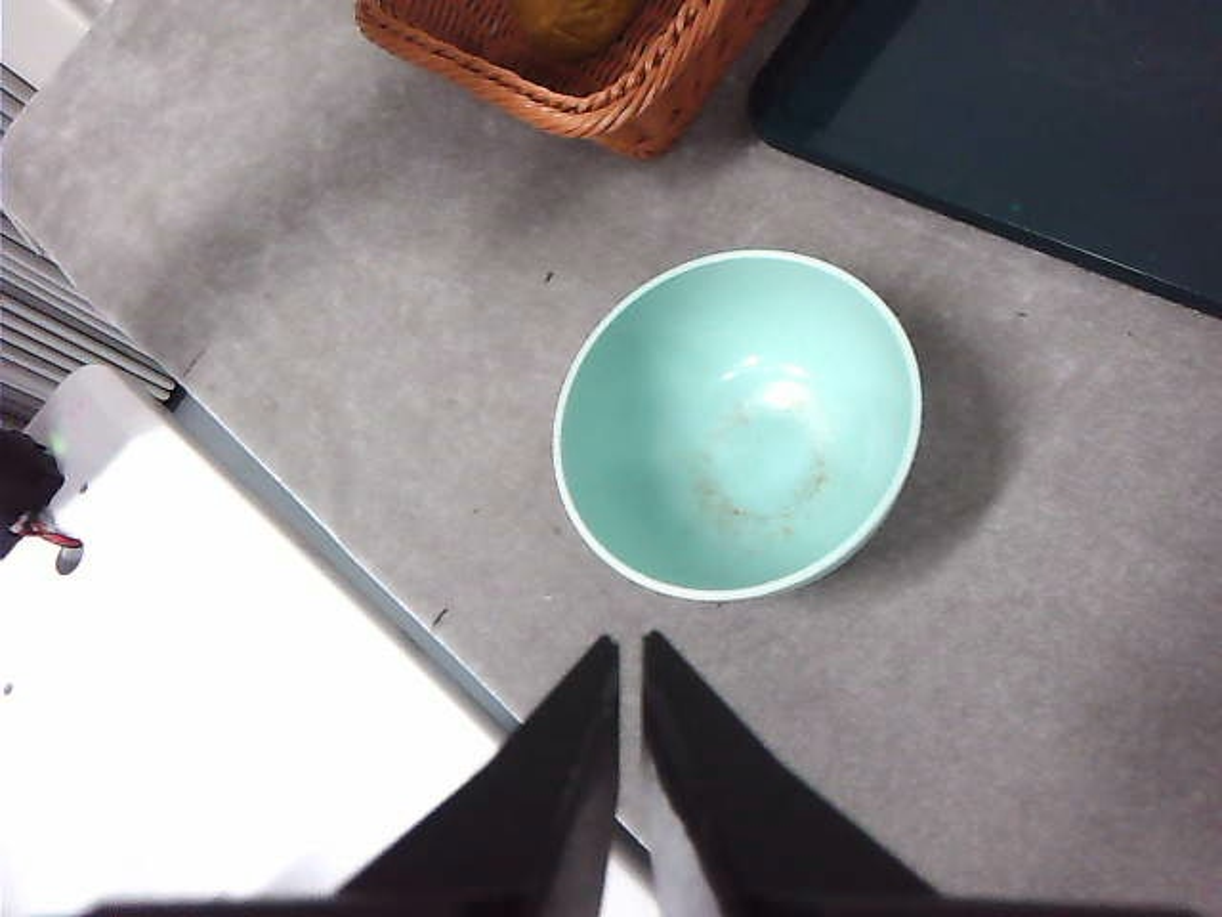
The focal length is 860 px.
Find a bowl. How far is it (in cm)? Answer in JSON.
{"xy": [736, 423], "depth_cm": 32.5}
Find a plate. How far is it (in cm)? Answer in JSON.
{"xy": [1032, 115], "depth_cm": 32.6}
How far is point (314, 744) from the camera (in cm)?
35.4
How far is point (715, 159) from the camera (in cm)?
38.0
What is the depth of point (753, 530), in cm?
30.8
